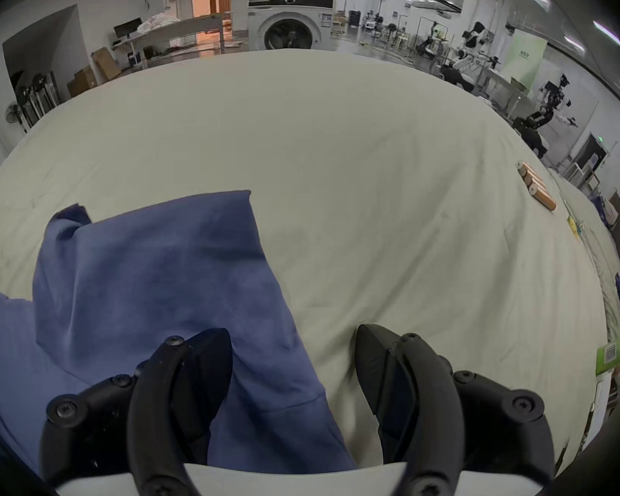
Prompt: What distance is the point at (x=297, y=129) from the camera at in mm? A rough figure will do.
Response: 195

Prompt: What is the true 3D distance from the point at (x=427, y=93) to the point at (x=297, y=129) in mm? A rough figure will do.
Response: 362

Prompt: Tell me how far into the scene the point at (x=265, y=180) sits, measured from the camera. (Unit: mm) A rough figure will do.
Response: 156

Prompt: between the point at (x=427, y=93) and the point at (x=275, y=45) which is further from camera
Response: point at (x=275, y=45)

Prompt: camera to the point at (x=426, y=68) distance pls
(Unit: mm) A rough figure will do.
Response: 3397

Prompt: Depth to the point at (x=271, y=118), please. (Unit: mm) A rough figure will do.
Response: 204

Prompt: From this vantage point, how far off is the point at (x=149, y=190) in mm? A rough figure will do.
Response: 143

